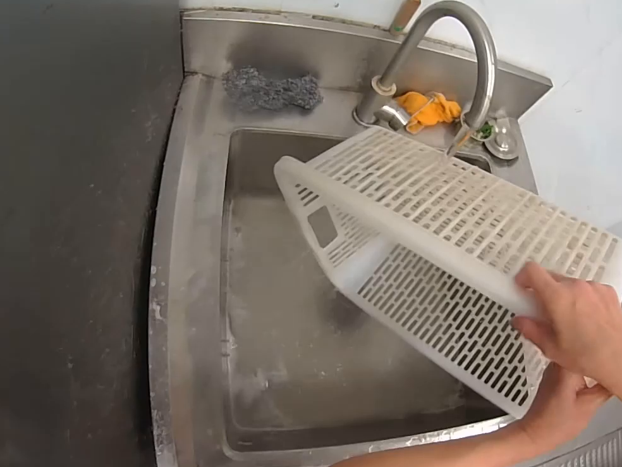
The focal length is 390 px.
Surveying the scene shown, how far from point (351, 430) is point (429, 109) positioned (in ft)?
2.12

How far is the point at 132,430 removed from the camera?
0.42 meters

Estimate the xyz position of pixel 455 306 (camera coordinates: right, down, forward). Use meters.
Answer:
(0.268, 0.137, 0.682)

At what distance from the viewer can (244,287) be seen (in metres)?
0.79

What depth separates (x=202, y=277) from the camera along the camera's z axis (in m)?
0.54

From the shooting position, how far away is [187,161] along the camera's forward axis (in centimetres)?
60.5

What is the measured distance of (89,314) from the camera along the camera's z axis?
0.32m

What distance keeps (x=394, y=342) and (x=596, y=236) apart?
52.3cm

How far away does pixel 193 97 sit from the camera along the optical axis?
0.64m

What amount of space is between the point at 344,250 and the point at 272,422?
0.36m

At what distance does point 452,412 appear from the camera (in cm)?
74.7

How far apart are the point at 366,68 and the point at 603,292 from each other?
1.802 feet

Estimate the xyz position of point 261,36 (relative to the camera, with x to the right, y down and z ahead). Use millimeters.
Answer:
(-96, -327, 591)

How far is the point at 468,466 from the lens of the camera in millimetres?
263

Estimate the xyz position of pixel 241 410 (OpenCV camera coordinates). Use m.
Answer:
(-0.149, 0.339, 0.697)

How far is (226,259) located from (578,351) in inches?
27.49

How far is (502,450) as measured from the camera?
26.2cm
